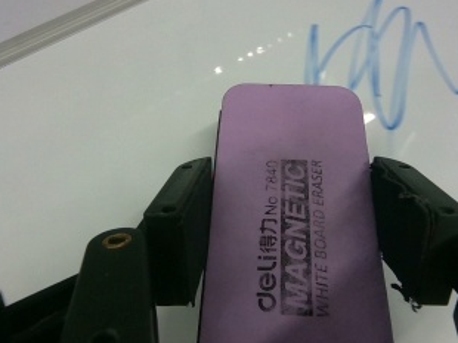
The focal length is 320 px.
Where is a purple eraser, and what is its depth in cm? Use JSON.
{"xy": [294, 289], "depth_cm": 7.7}
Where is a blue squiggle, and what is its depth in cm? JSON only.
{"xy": [362, 70], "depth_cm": 15.9}
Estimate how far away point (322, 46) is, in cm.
16.7
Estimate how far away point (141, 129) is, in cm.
15.1
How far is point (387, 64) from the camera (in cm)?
16.0
